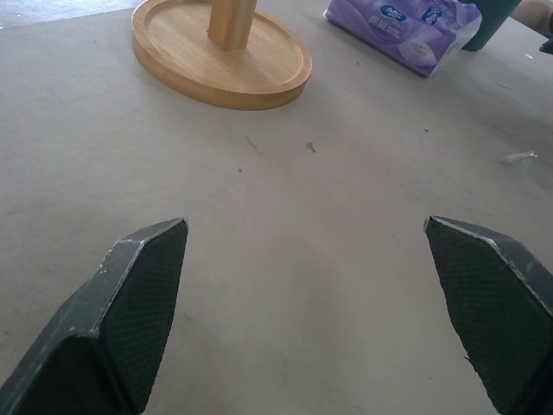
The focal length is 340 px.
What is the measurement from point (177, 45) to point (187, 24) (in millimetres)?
30

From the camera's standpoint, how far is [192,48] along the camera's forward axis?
0.212 metres

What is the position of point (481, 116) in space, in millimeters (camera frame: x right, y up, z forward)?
(184, 84, 306)

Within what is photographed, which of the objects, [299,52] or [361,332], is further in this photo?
[299,52]

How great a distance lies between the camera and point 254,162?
181 mm

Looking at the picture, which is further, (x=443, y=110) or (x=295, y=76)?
(x=443, y=110)

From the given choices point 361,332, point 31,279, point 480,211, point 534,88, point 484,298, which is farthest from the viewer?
point 534,88

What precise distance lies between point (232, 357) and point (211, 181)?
81mm

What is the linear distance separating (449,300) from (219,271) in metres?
0.082

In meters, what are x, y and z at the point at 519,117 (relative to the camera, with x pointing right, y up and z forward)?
(0.236, 0.090, 0.329)

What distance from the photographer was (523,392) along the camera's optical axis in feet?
0.199

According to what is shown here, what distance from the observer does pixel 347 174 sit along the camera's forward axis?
0.198 m

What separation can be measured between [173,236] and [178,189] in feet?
0.229

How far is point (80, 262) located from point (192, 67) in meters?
0.131

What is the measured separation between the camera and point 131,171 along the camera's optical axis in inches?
5.99

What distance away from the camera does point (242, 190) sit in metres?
0.166

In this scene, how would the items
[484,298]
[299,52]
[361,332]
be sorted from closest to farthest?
[484,298] → [361,332] → [299,52]

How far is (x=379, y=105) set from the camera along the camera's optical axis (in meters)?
0.264

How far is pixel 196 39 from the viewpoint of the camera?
0.220 metres

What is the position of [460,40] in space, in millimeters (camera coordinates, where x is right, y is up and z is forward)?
(166, 153, 306)

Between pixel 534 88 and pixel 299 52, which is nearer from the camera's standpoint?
pixel 299 52

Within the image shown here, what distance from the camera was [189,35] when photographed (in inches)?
8.67

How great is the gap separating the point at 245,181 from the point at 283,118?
0.066m
